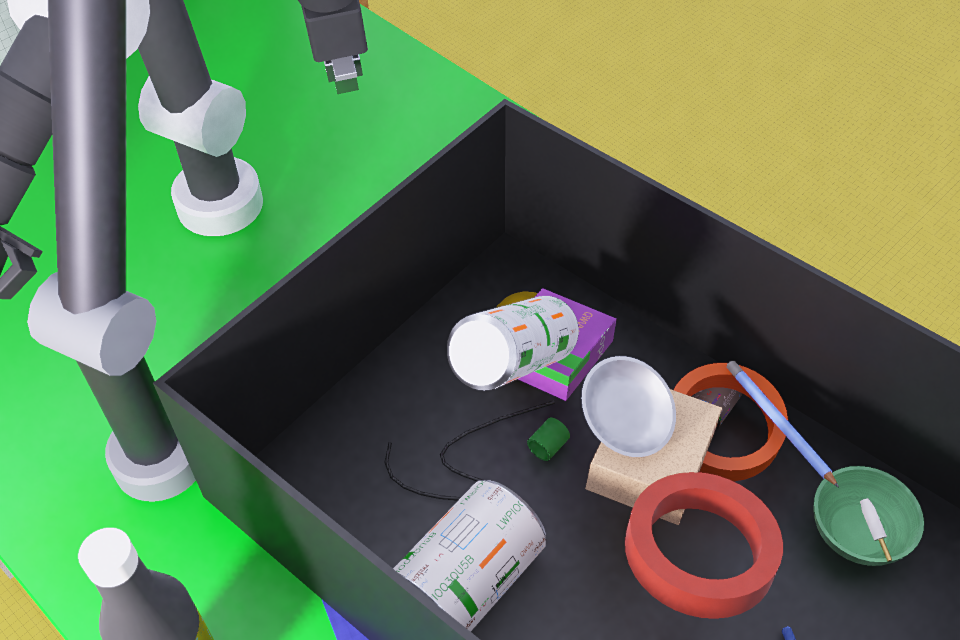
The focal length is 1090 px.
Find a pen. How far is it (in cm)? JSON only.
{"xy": [782, 422], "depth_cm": 87.1}
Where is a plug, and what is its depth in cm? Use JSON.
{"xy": [875, 526], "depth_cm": 84.3}
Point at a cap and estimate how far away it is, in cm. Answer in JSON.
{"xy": [548, 439], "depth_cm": 92.1}
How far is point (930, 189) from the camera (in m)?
2.242
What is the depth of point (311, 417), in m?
0.967
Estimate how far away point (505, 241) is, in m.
1.092
